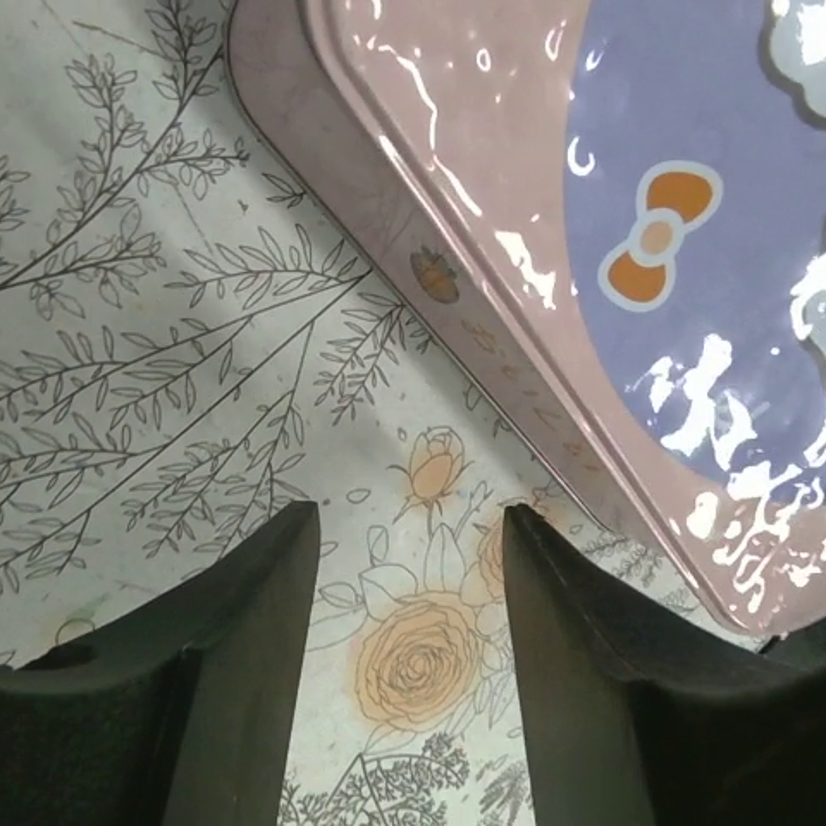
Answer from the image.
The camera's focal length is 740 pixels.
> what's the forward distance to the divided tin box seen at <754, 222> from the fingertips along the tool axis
20 millimeters
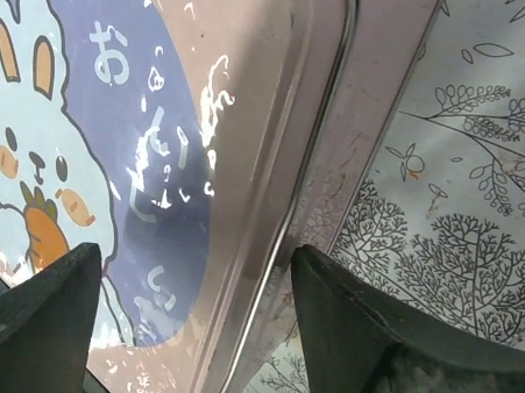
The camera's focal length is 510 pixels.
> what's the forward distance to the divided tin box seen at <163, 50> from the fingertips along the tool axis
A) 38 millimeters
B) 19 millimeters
B
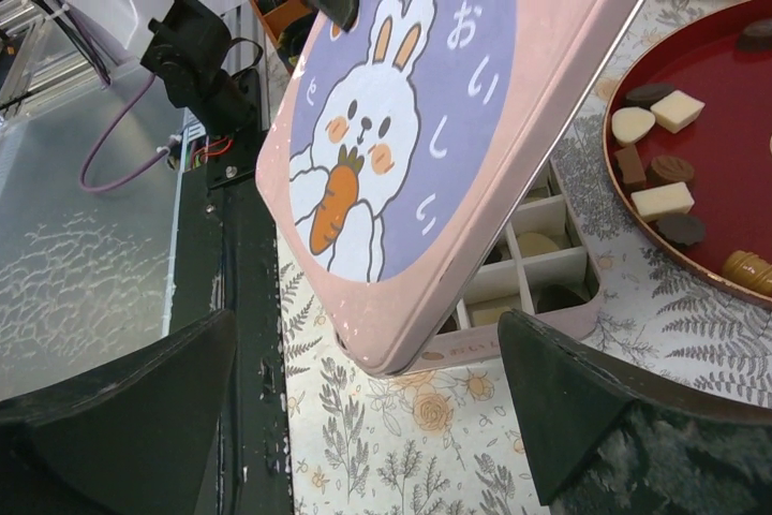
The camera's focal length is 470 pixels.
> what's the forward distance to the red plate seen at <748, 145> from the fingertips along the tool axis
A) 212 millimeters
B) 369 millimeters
A
